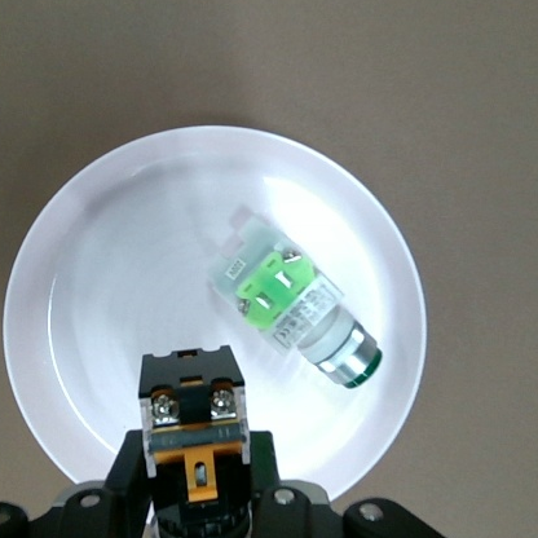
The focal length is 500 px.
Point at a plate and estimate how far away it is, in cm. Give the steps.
Pixel: (109, 289)
Opposite edges: (6, 295), (425, 320)
Size in pixels = sqrt((425 - 6)**2 + (320 - 295)**2) = 420 px
True size ~ 18.2 cm
Depth = focal length * true size / size in pixels = 500 * 18.2 / 420 = 21.7 cm
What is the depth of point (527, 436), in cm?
24.6
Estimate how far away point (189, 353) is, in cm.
15.9
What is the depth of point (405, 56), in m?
0.217
